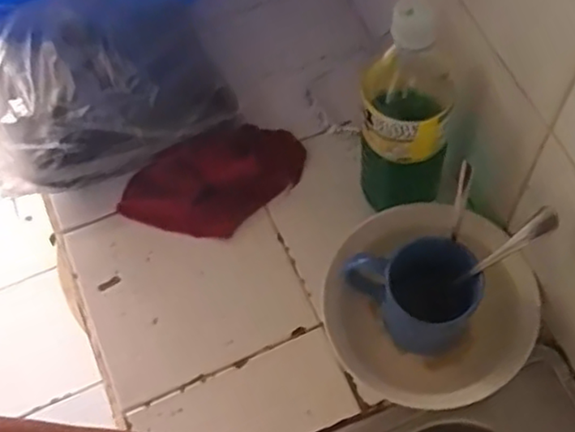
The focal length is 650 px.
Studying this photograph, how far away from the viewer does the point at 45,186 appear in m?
0.670

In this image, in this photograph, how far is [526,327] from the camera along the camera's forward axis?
55.0 cm

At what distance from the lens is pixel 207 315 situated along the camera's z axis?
64.1 cm

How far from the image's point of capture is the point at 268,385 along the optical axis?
59.9 cm

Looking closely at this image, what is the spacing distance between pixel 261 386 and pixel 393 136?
0.258m

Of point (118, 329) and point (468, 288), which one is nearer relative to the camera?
point (468, 288)

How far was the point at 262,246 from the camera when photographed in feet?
2.184

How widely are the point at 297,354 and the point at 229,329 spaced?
71 millimetres

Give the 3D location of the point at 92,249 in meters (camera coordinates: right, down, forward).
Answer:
(-0.193, 0.036, 0.682)

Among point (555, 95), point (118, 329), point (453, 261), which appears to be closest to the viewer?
point (555, 95)

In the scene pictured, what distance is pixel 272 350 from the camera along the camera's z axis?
61.6 centimetres

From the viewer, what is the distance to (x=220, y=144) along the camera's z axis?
67.8 cm

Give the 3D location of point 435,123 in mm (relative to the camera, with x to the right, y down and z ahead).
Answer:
(117, -72, 510)

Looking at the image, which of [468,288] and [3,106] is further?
[3,106]

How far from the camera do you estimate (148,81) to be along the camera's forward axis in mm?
671

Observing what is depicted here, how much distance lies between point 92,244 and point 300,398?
26.5 cm

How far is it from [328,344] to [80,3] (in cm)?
42.1

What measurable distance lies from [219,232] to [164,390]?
165 mm

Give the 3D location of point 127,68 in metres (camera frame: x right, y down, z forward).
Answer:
(-0.154, -0.143, 0.681)

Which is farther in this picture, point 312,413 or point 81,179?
point 81,179

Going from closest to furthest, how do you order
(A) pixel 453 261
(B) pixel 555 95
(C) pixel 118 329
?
(B) pixel 555 95
(A) pixel 453 261
(C) pixel 118 329

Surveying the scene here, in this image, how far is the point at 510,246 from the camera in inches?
19.83

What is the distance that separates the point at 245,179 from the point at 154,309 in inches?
6.12
